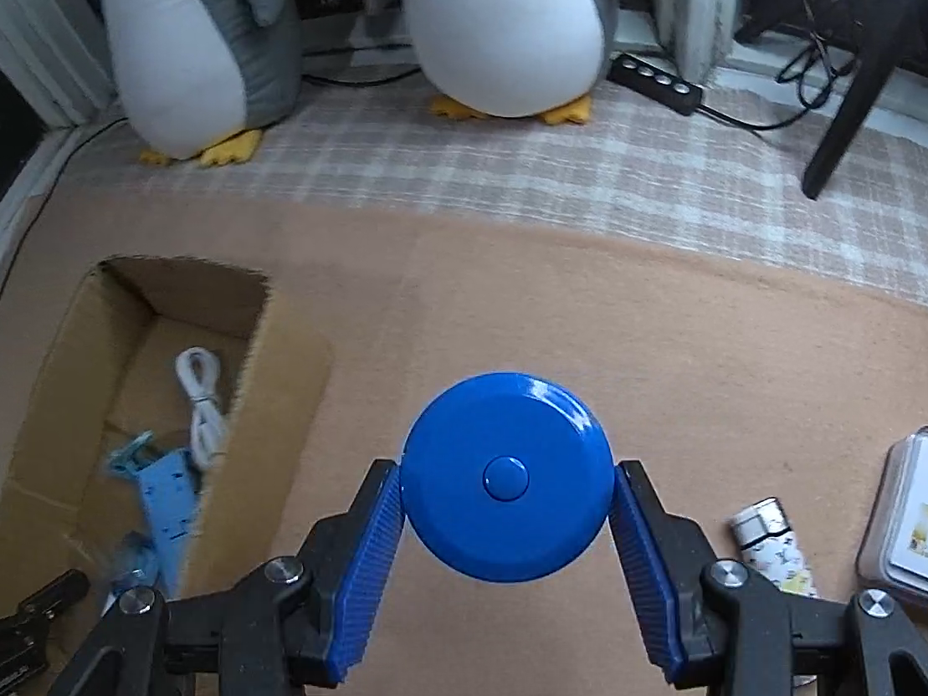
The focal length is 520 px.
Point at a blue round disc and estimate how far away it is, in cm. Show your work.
Location: (504, 467)
Endpoints: (400, 477), (613, 477)
Size in pixels = 613 - 400 = 213 px
True size: about 4.8 cm
Depth = focal length * true size / size in pixels = 520 * 4.8 / 213 = 11.7 cm
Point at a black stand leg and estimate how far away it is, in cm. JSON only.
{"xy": [880, 58], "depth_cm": 18.5}
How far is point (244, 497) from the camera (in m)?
0.186
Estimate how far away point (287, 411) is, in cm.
21.4
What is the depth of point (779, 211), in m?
0.258
